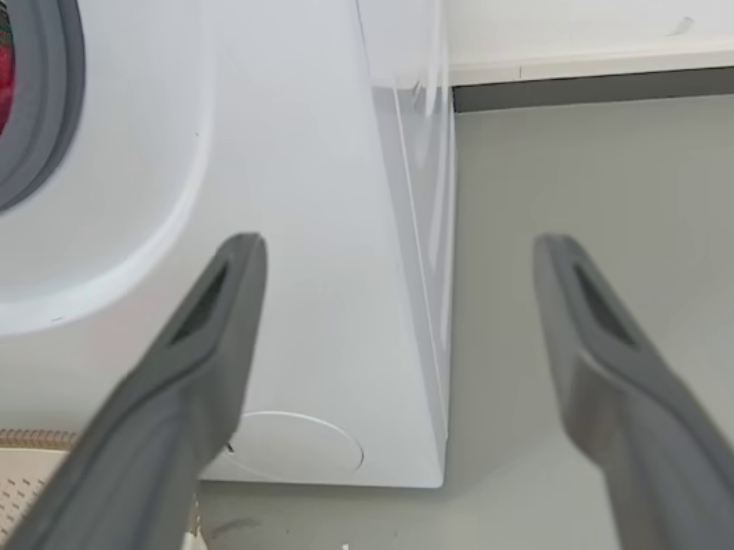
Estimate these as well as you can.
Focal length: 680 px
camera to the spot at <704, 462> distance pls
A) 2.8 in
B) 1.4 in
A
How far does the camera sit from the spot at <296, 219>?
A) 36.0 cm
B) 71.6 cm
A
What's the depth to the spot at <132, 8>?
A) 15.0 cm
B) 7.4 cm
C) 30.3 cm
C
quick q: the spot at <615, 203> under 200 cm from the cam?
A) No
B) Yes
B
